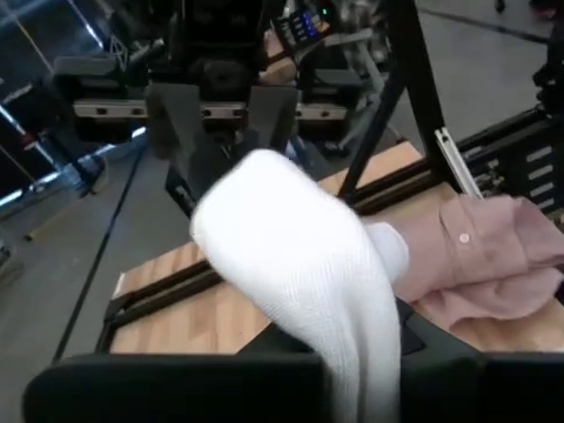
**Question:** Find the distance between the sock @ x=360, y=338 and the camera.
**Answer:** ~0.065 meters

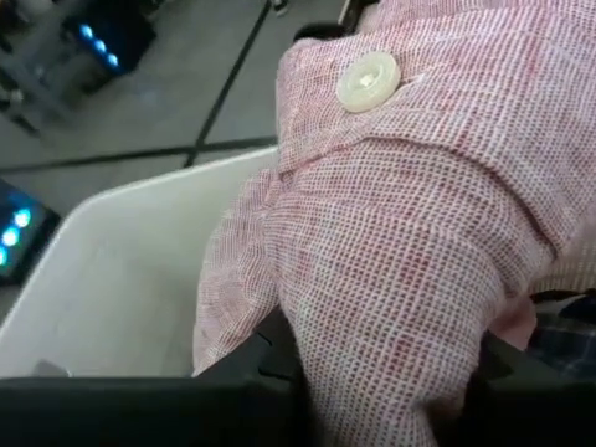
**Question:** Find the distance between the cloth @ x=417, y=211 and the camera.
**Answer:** ~0.067 meters

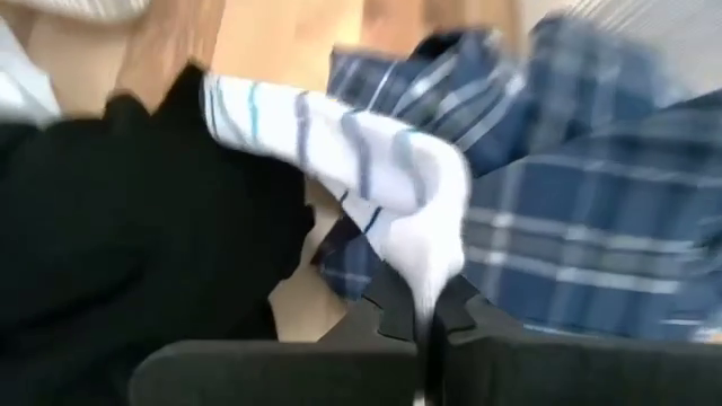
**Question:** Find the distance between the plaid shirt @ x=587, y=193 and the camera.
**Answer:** ~0.140 meters

